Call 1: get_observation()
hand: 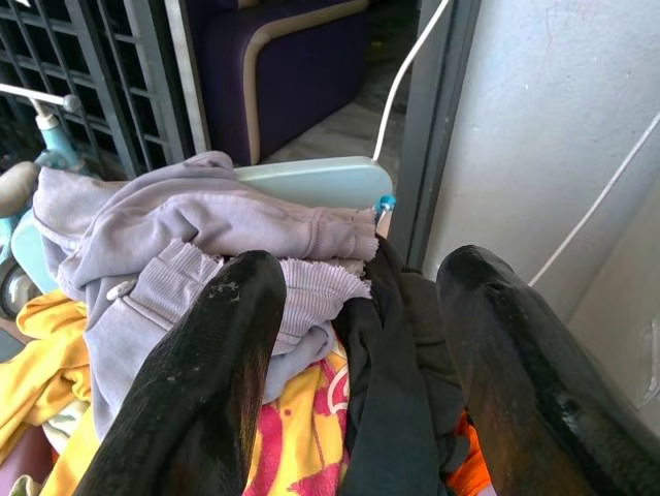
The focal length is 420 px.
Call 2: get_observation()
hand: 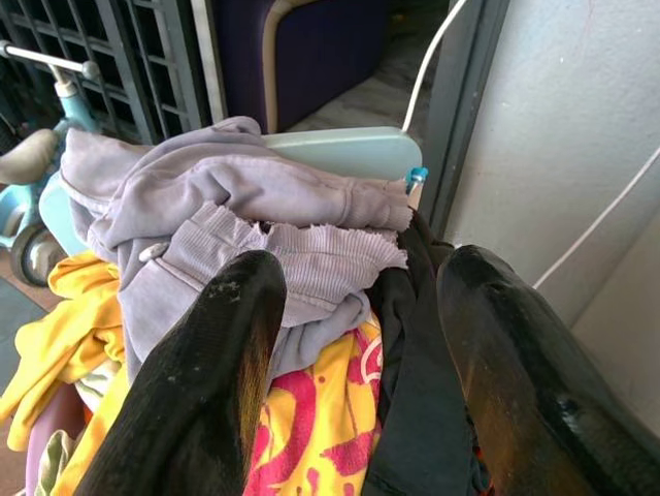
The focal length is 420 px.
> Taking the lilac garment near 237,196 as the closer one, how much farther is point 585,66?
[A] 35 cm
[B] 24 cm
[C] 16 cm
A
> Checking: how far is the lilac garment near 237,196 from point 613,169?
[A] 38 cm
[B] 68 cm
B
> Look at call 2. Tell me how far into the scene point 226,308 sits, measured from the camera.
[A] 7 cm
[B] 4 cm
A
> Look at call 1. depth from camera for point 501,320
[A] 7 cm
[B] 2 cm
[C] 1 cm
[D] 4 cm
A
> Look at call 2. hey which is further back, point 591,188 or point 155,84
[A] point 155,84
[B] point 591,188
A
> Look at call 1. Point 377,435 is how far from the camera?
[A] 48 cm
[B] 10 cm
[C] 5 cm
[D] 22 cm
D
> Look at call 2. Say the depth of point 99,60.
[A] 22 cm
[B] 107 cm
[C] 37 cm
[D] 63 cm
B
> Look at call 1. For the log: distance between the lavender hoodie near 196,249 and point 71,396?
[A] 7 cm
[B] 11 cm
B
